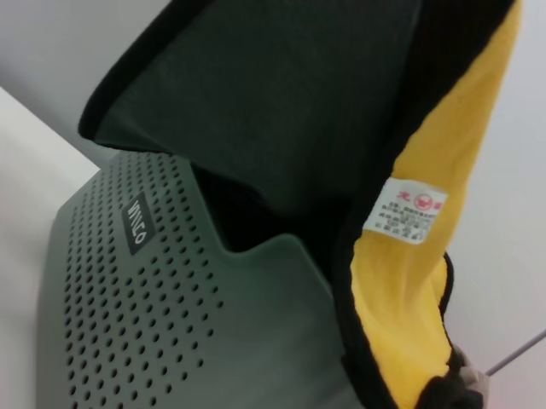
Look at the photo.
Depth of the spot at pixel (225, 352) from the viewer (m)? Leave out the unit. 0.244
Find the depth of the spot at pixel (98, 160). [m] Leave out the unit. 0.660
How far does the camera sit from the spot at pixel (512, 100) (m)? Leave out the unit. 0.579
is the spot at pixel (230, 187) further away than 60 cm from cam No
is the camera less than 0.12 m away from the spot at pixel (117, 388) No
